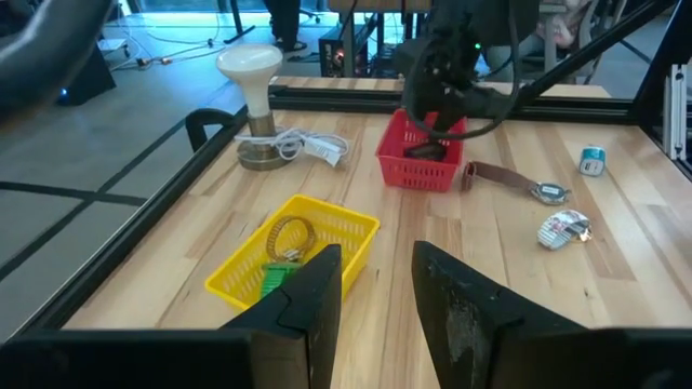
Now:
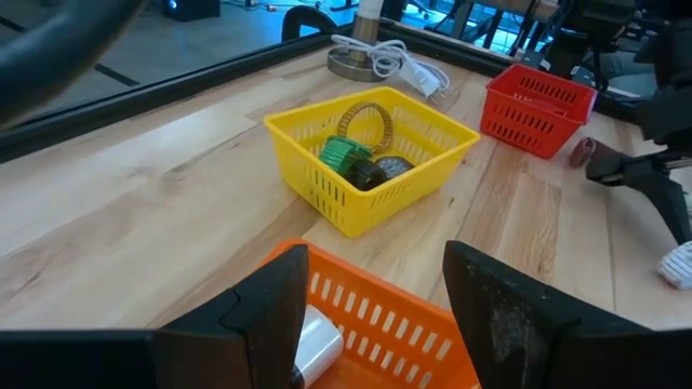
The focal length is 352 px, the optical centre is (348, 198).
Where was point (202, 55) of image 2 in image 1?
[112, 134]
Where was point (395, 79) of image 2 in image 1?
[302, 156]
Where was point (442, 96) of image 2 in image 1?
[346, 161]
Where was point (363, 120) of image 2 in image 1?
[286, 230]
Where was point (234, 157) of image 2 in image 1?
[190, 307]
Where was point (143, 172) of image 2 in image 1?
hidden
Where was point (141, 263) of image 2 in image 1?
out of view
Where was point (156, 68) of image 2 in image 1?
[68, 165]
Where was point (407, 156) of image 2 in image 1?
[332, 244]
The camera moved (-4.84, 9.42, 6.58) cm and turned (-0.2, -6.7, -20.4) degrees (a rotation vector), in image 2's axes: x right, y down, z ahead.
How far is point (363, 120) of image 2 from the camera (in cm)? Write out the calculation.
Same point in image 1: (286, 230)
Lens distortion: small
With the camera's turn undone = (286, 230) rotated by (0.2, 6.7, 20.4) degrees = (320, 212)
Disparity in y = 212 − 120 = 92 px
Pixels from centre = 212 − 198 = 14 px
Depth = (focal length × move down − pixels from centre × move ahead) ÷ disparity = (352 × 9.42 − 14 × 6.58) ÷ 92 = (3315.84 − 92.12) ÷ 92 = 3223.72 ÷ 92 = 35.0 cm
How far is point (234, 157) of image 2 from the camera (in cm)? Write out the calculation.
Same point in image 1: (190, 307)
Lens distortion: small
With the camera's turn undone = (190, 307) rotated by (0.2, 6.7, 20.4) degrees = (211, 249)
Disparity in y = 249 − 157 = 92 px
Pixels from centre = 249 − 198 = 51 px
Depth = (focal length × move down − pixels from centre × move ahead) ÷ disparity = (352 × 9.42 − 51 × 6.58) ÷ 92 = (3315.84 − 335.58) ÷ 92 = 2980.26 ÷ 92 = 32.4 cm
